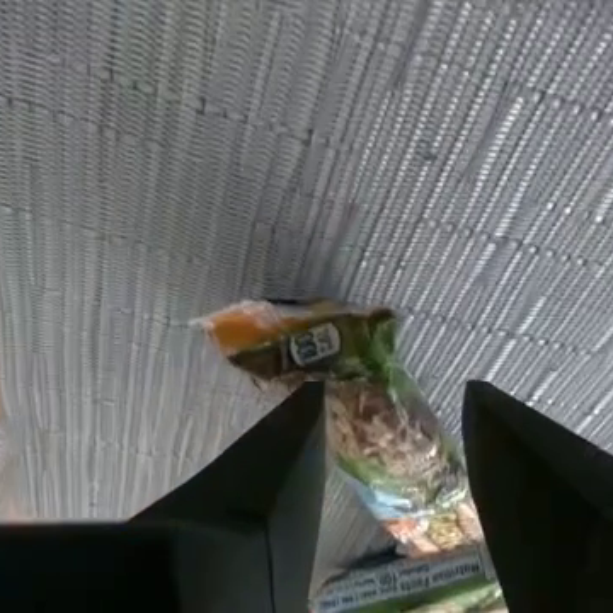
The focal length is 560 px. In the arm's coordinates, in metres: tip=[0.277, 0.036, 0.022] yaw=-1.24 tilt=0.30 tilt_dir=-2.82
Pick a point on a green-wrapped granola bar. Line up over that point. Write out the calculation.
Green-wrapped granola bar: pixel (375, 428)
Going straight down, the gripper lands at: (386, 345)
Gap right in the image ~ -0.002 m
Gap up in the image ~ -0.018 m
Image right, in the arm's axes = (cos(yaw), sin(yaw)) = (cos(-1.24), sin(-1.24)) = (0.325, -0.946)
Image up, in the arm's axes = (-sin(yaw), cos(yaw)) = (0.946, 0.325)
Move = gap right * image right + gap up * image up = -0.002 * (0.325, -0.946) + (-0.018) * (0.946, 0.325) = (-0.018, -0.004) m
New position = tip + move = (0.277, 0.036) + (-0.018, -0.004) = (0.259, 0.032) m
Length of the move = sqrt((-0.018)**2 + (-0.004)**2) = 0.018 m
Already lined up (within 0.02 m)? 0.018 < 0.02, so yes
